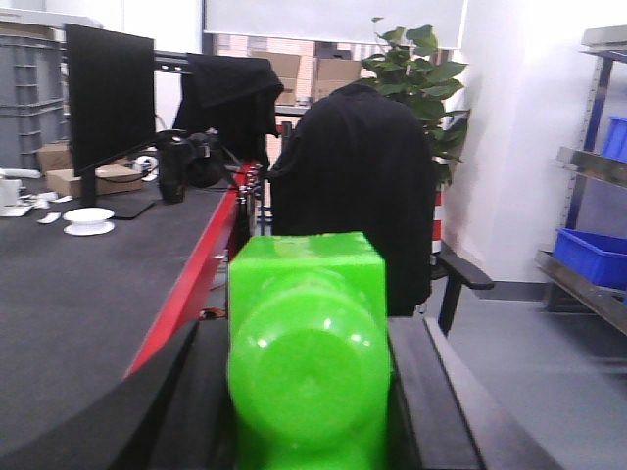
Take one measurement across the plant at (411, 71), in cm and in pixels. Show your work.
True span ≈ 80.6 cm
Opposite edges: (382, 34), (463, 138)
Span in the image = √((463 − 382)² + (138 − 34)²) = 132 px
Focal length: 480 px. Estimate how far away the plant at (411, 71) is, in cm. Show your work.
Distance = focal length × true span / span in the image = 480 × 80.6 / 132 = 293.1 cm
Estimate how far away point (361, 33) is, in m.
3.111
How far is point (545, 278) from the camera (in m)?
2.652
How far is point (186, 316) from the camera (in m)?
0.801
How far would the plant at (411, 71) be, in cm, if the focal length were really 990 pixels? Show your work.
Distance = focal length × true span / span in the image = 990 × 80.6 / 132 = 604.5 cm
